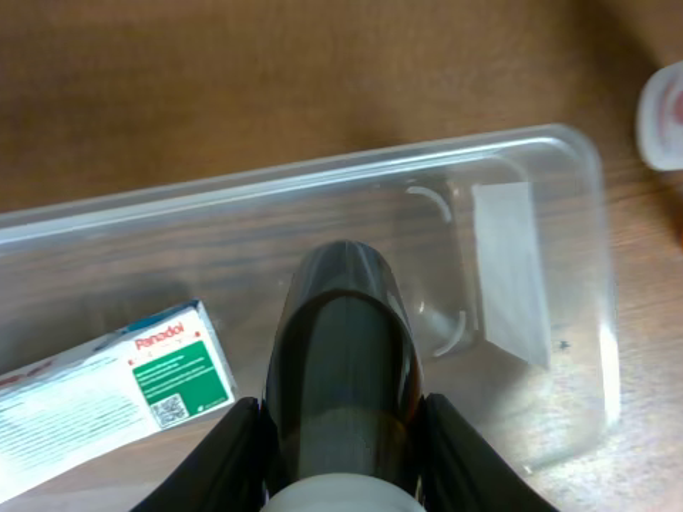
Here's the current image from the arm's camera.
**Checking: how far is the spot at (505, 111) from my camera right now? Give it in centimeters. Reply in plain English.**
The camera sees the spot at (505, 111) at a depth of 27.2 cm.

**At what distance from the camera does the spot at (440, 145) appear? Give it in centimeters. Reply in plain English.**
In this image, the depth of the spot at (440, 145) is roughly 16.5 cm.

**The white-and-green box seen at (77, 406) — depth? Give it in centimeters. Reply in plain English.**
The range from the camera to the white-and-green box seen at (77, 406) is 20.6 cm.

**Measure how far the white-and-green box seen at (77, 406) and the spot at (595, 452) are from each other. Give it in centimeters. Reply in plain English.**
Measured point to point, the white-and-green box seen at (77, 406) and the spot at (595, 452) are 31.5 cm apart.

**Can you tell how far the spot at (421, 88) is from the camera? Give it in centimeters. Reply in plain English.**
The spot at (421, 88) sits 26.1 cm from the camera.

